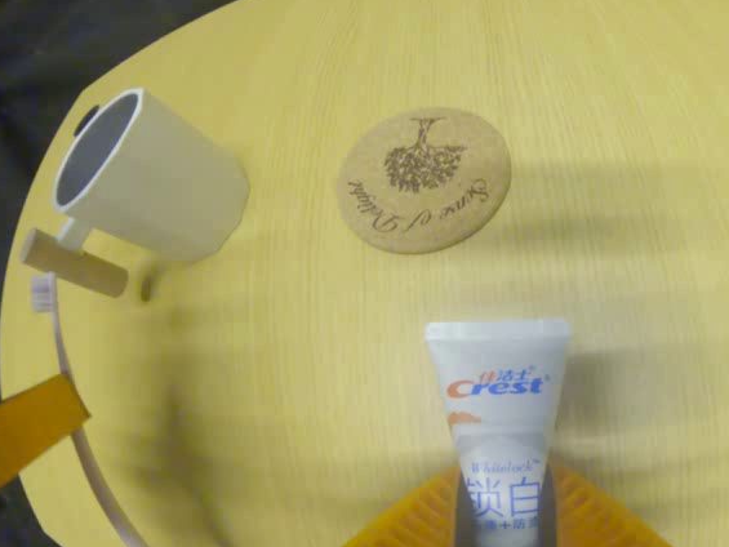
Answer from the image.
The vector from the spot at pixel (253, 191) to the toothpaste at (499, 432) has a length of 0.208 metres.
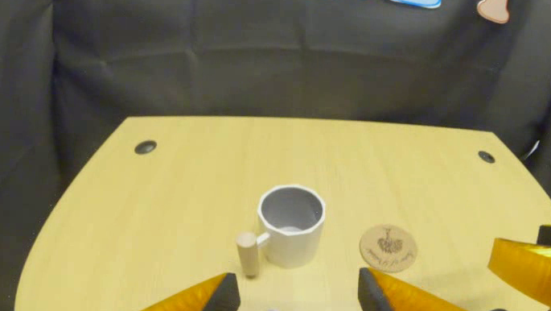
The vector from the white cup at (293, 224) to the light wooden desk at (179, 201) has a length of 0.212 metres.
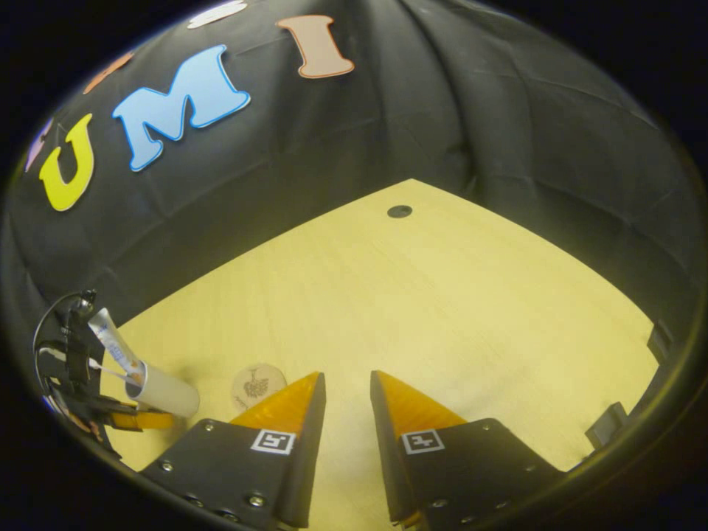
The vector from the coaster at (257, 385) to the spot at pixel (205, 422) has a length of 0.218 metres.
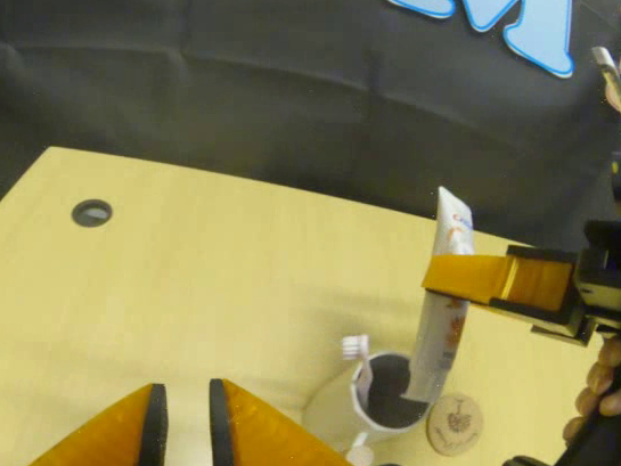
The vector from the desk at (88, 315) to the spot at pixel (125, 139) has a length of 0.404 metres.
